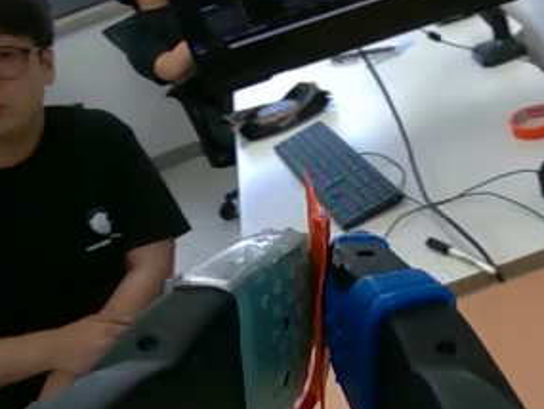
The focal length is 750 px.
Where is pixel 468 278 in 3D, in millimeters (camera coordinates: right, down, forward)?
(260, 97, 967)

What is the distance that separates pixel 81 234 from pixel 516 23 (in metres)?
1.04

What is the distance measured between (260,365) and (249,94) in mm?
1744

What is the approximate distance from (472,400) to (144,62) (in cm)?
262.9

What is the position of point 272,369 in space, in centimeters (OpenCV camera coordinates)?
(0.0, 2.5, 11.4)

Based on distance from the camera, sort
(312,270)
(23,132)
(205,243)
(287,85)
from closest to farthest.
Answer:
(312,270)
(23,132)
(287,85)
(205,243)

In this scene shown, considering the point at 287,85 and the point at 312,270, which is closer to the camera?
the point at 312,270

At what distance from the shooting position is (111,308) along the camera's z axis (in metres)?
1.27

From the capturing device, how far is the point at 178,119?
136.01 inches

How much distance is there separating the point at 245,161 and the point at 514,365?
0.83 meters

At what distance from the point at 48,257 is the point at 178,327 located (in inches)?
48.05

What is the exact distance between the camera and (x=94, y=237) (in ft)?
4.25

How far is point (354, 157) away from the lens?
1.35 m

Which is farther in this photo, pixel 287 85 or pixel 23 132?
pixel 287 85

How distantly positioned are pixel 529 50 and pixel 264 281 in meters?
1.71

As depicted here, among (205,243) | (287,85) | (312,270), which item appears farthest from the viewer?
(205,243)

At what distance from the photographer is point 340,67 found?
1781 millimetres

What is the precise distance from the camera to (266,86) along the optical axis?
1.82 metres

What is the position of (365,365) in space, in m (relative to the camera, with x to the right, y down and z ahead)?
(0.013, 0.022, 0.103)

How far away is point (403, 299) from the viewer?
99mm

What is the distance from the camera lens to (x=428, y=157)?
1.28 m

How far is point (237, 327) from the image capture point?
0.340 ft

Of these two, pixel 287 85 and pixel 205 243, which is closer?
pixel 287 85
